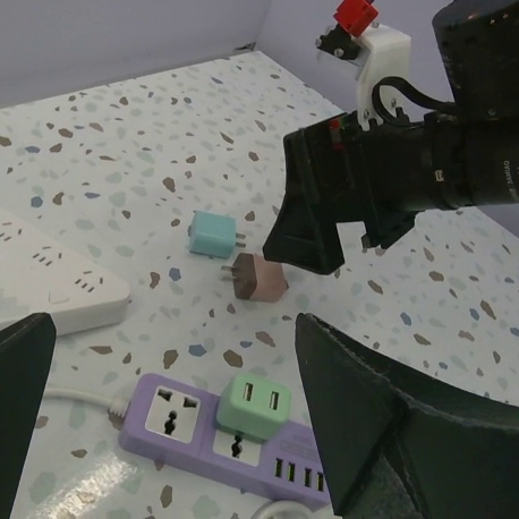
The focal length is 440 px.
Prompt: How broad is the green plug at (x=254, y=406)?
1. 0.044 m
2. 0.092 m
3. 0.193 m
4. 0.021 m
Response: 1. 0.044 m

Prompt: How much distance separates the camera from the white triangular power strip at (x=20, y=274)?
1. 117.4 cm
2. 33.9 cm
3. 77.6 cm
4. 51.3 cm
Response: 2. 33.9 cm

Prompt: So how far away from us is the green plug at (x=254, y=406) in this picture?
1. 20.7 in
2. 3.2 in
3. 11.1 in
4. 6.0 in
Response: 3. 11.1 in

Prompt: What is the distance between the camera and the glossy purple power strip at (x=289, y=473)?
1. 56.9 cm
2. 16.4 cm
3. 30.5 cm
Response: 3. 30.5 cm

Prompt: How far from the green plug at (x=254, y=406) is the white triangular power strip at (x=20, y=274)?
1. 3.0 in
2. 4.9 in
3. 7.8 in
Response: 3. 7.8 in

